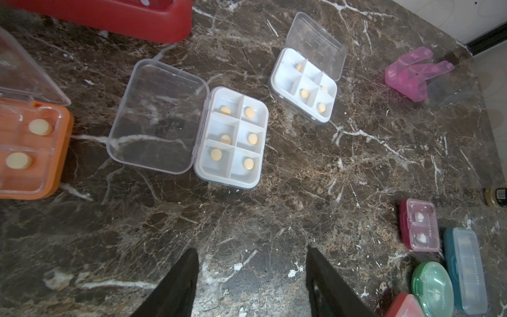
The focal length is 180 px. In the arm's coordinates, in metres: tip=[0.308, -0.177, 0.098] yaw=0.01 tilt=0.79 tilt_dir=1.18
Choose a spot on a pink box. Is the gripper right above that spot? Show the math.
Pink box: pixel (418, 211)
Going straight down, the gripper lands at: (218, 234)
Offset right in the picture ~ 0.287 m
Offset up in the picture ~ 0.017 m
Picture right, in the arm's axes = (cos(yaw), sin(yaw)) = (cos(0.01), sin(0.01)) = (1.000, 0.010)
Picture up, in the arm's axes = (-sin(yaw), cos(yaw)) = (-0.010, 1.000)
Move = offset right * picture right + offset up * picture up = 0.287 * (1.000, 0.010) + 0.017 * (-0.010, 1.000) = (0.287, 0.020) m
New position = tip + move = (0.308, -0.177) + (0.287, 0.020) = (0.595, -0.157) m
Length of the move = sqrt(0.287**2 + 0.020**2) = 0.288 m
Lined up (within 0.02 m)? 0.288 >= 0.02, so no
